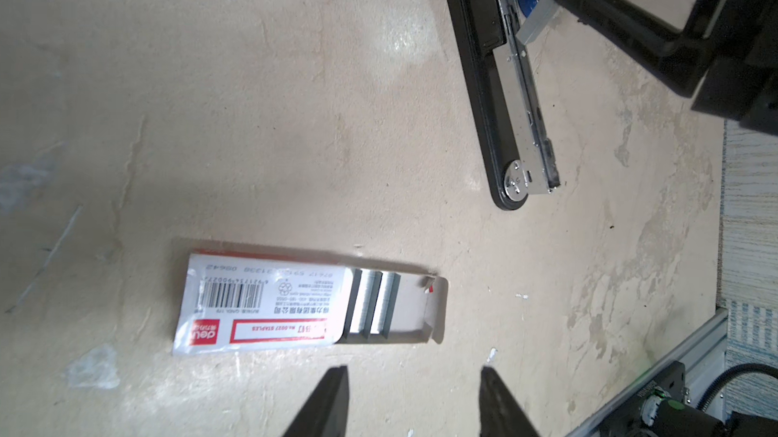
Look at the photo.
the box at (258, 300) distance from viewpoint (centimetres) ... 15
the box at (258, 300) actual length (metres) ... 0.14
